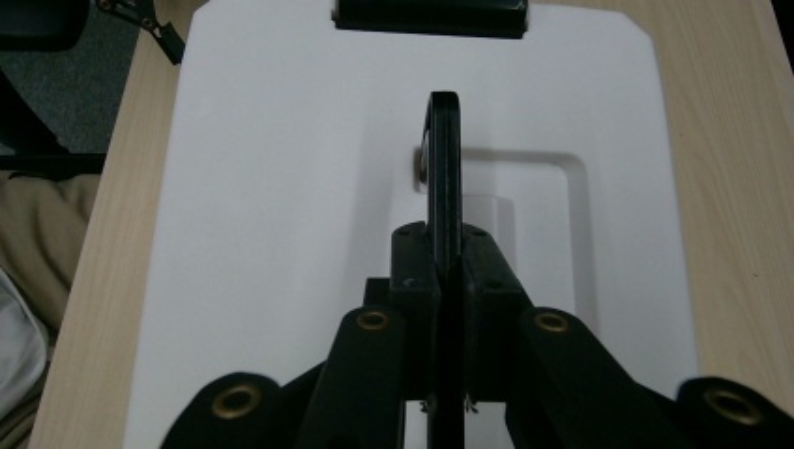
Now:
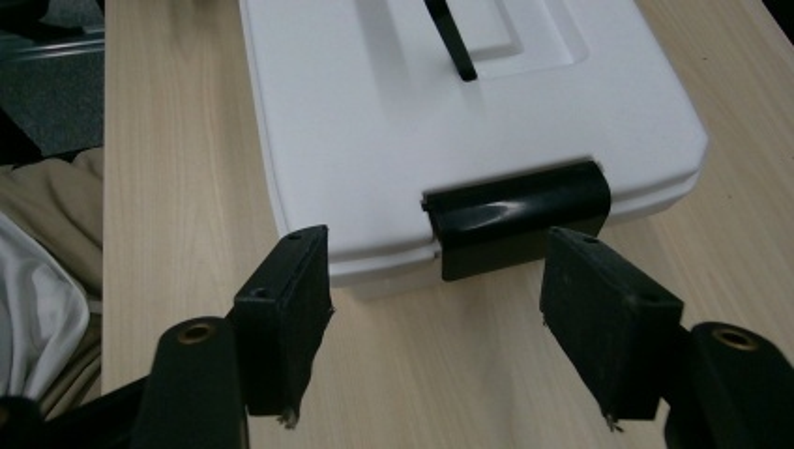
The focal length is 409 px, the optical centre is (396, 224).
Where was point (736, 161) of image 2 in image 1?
hidden
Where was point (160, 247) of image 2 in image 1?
[117, 349]
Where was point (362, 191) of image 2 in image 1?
out of view
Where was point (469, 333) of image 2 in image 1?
out of view
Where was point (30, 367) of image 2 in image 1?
out of view
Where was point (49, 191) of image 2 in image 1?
[33, 221]
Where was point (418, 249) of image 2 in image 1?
out of view
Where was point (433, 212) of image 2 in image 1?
out of view
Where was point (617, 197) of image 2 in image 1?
out of view
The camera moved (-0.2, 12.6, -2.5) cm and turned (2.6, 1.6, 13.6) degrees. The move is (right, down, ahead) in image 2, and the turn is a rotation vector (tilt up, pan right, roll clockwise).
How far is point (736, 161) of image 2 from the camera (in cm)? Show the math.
Match in image 1: hidden, so can't triangulate
Depth ~ 32.8 cm
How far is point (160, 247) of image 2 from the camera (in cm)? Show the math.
Match in image 1: (117, 349)
Lens distortion: small
Corrected for the turn = (117, 349) rotated by (-2.6, -1.6, -13.6) degrees = (136, 438)
Shift in y = 438 - 247 = 191 px
Pixels from centre = 438 - 224 = 214 px
Depth = (focal length * move down - pixels from centre * move ahead) / shift = (409 * 12.6 - 214 * (-2.5)) / 191 = (5153.4 - (-535)) / 191 = 5688.4 / 191 = 29.8 cm
